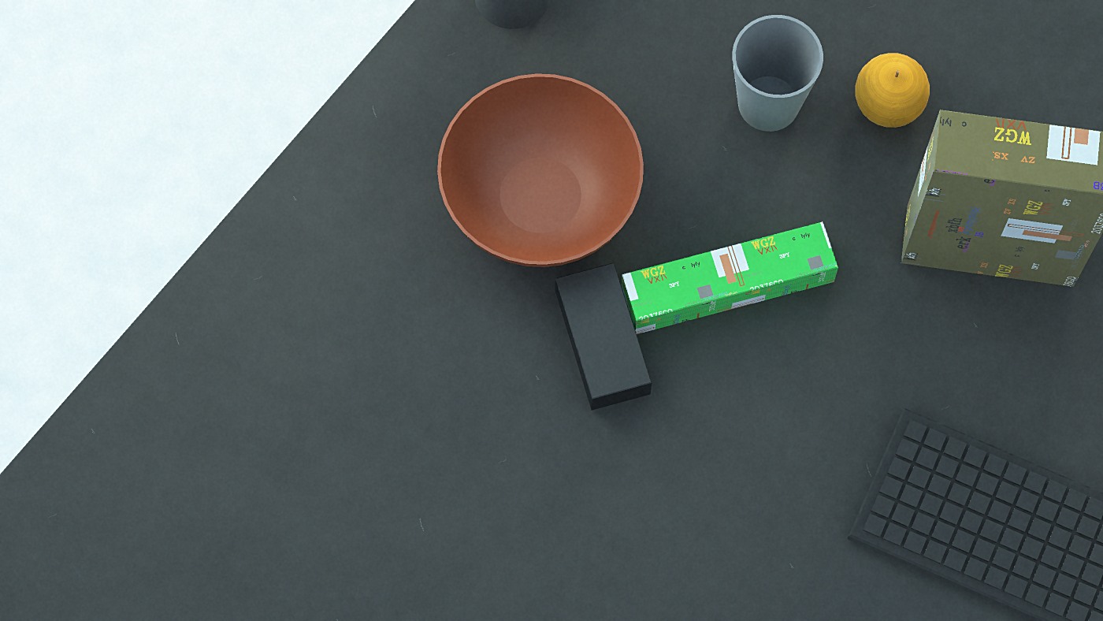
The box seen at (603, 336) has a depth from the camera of 244 centimeters.
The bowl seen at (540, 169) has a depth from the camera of 253 centimeters.
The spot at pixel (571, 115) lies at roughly 252 centimeters from the camera.
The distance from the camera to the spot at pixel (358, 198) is 253 centimeters.
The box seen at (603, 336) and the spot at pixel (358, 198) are 27 centimeters apart.
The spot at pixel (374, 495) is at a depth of 243 centimeters.
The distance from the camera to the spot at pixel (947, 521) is 241 centimeters.
